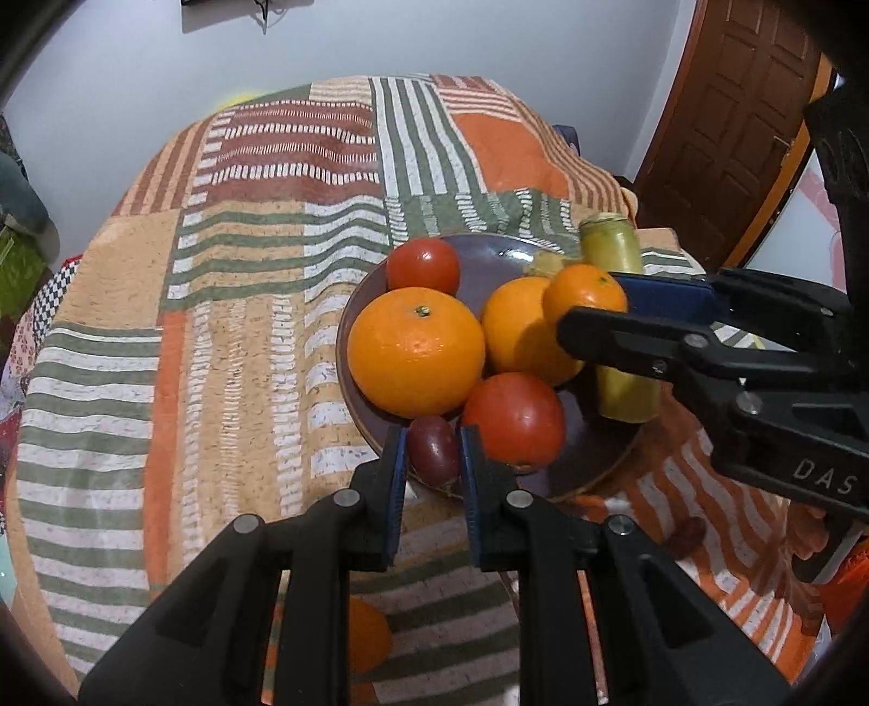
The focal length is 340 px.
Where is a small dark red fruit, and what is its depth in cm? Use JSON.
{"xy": [433, 451], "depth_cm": 12.7}
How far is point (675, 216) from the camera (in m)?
1.53
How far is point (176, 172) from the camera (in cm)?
22.3
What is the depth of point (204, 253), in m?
0.21
